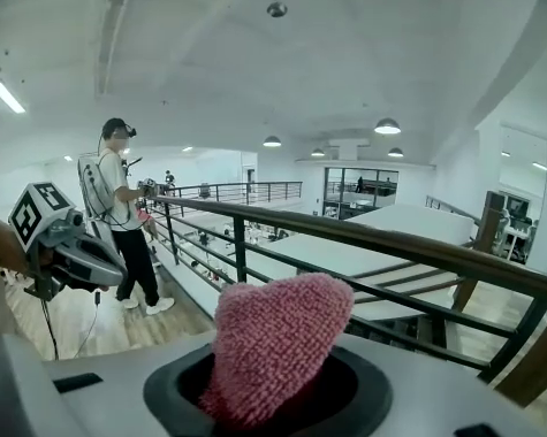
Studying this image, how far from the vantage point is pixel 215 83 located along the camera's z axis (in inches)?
143.11

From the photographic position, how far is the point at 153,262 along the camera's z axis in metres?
2.261

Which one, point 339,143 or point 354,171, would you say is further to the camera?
point 354,171

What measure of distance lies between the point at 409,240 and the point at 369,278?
181.8 centimetres

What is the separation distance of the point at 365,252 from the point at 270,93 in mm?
4654

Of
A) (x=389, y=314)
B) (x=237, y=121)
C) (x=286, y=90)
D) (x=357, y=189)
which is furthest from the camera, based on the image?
(x=357, y=189)

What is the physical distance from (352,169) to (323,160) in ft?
4.969

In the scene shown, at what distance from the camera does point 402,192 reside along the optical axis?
21.196 ft

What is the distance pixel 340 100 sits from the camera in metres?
4.514

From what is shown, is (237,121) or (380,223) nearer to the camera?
(380,223)

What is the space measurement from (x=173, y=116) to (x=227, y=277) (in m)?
4.747

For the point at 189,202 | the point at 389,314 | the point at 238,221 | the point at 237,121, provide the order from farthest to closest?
the point at 237,121 → the point at 389,314 → the point at 189,202 → the point at 238,221

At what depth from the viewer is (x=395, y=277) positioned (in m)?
1.747

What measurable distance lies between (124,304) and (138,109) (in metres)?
4.331

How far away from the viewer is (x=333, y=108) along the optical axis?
5021mm

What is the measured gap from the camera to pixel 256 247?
3.249ft

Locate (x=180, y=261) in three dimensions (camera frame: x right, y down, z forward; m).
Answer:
(-1.282, 0.571, 2.164)

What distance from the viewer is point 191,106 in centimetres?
414.4

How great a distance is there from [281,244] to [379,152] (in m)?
6.301

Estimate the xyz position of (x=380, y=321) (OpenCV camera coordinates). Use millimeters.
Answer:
(1400, 1284, 1811)

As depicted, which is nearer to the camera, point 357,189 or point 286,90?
point 286,90

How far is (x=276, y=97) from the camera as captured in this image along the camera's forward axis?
178.29 inches

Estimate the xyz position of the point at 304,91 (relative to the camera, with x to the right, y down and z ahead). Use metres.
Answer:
(0.845, -3.459, 4.247)
